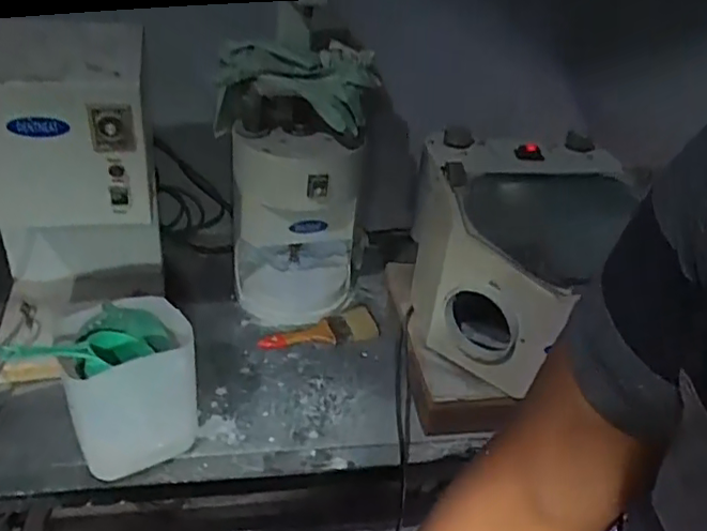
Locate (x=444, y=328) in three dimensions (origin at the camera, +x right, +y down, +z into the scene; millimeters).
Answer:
(129, 89, 893)

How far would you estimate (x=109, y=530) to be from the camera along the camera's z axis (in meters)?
1.214

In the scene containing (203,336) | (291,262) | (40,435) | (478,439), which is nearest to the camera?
(40,435)

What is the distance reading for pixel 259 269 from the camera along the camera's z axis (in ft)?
3.555

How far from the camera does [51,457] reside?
2.589 ft

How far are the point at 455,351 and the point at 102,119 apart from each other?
54.7 cm

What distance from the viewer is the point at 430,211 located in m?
0.906

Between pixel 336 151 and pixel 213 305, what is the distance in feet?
1.095

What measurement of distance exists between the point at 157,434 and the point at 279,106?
0.482 m

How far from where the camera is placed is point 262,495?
0.846m

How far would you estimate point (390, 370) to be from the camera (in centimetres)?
98.9

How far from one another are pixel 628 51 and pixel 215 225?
750 mm

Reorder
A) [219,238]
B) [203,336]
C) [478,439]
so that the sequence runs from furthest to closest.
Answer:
1. [219,238]
2. [203,336]
3. [478,439]

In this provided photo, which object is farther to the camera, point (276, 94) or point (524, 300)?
point (276, 94)

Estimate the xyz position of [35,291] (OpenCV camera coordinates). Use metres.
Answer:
(-0.481, 0.040, 0.941)

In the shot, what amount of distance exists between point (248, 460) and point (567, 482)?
52.3cm

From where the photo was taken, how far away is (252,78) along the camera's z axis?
2.821 feet

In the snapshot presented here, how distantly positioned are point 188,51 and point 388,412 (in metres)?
0.632

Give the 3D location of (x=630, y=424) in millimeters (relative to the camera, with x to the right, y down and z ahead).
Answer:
(146, 84, 331)

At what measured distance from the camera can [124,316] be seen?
0.794 m

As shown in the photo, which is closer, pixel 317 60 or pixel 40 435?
pixel 40 435

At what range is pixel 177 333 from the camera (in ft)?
2.626
